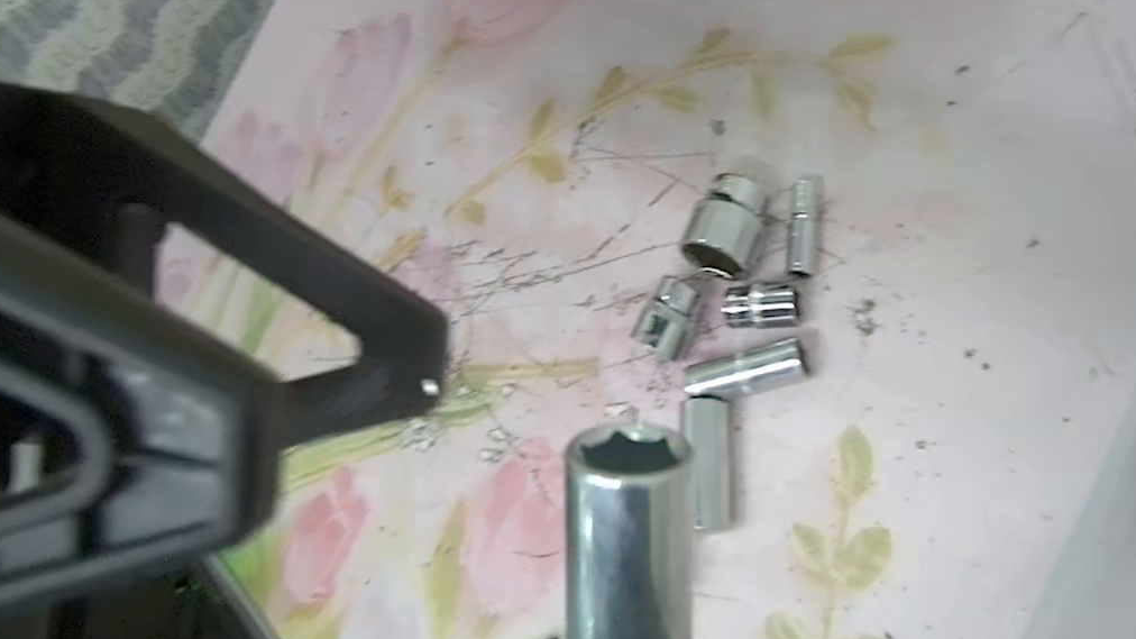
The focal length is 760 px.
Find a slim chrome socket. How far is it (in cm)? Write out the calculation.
Location: (769, 365)
Opposite edges: (684, 390), (803, 357)
Size in the image = √((803 − 684)² + (390 − 357)²) = 123 px
Physical size ≈ 4.9 cm
Depth = focal length × physical size ÷ size in the image = 760 × 4.9 ÷ 123 = 30.3 cm
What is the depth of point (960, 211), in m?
0.28
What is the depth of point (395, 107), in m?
0.48
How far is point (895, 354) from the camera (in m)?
0.28
